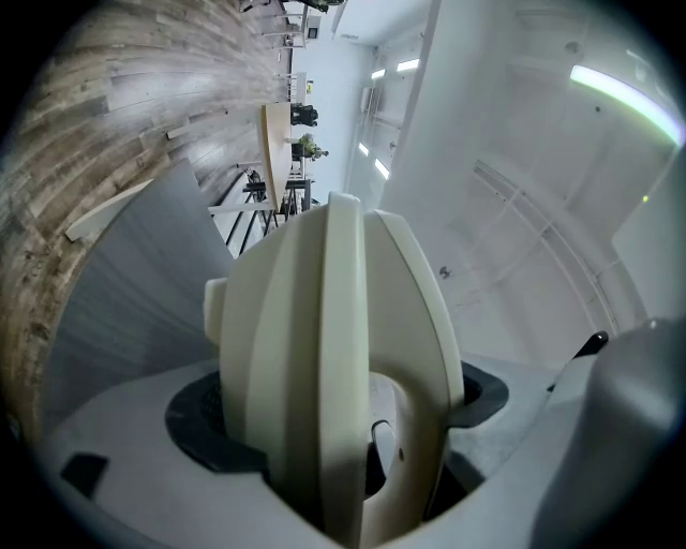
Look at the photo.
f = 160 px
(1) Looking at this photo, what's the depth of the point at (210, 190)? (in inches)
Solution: 49.3 inches
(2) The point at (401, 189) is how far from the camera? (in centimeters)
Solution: 222.8 centimeters
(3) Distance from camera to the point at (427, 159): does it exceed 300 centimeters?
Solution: no
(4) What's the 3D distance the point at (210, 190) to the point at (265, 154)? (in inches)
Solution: 34.1 inches
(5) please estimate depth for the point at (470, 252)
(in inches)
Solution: 95.5 inches
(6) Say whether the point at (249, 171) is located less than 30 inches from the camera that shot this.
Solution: no
